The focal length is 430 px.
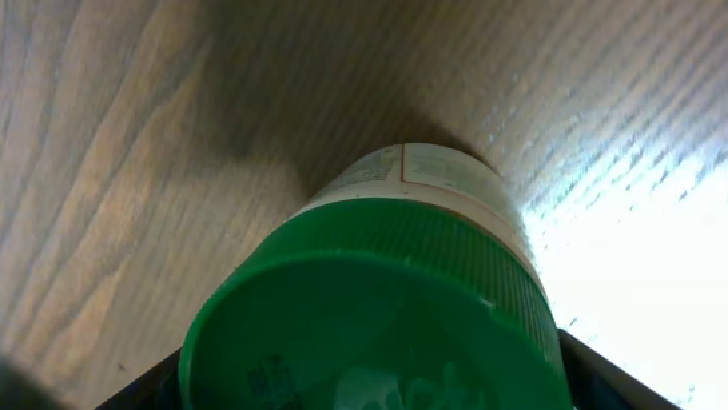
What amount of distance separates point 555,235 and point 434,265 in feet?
0.29

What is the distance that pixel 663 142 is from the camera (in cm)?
11.9

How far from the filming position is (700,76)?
0.11m

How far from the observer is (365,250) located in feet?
0.20

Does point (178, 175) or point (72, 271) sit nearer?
point (178, 175)

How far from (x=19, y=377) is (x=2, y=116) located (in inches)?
5.65

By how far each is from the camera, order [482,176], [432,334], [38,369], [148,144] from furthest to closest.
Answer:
[38,369], [148,144], [482,176], [432,334]

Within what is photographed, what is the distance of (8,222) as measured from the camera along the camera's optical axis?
7.70 inches

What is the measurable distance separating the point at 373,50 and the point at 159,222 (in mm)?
108

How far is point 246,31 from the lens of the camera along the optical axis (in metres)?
0.14

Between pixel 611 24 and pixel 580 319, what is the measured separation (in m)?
0.09

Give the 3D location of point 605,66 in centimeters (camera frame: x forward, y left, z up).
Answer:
(11.7, -6.6, 3.8)

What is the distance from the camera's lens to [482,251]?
2.74 inches

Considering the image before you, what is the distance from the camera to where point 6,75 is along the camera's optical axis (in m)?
0.17

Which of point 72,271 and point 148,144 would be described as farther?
point 72,271

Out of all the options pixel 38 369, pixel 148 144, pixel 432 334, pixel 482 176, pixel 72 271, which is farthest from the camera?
pixel 38 369

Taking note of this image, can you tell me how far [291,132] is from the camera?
14.7cm

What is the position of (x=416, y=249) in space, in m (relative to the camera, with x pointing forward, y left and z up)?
(0.062, -0.008, -0.006)

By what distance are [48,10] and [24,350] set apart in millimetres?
170

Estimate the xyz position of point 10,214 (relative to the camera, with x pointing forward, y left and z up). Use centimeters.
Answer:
(19.4, 15.8, -0.4)

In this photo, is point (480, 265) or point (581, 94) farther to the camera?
point (581, 94)

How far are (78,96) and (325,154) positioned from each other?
0.327 feet

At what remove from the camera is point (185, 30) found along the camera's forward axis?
0.478 ft
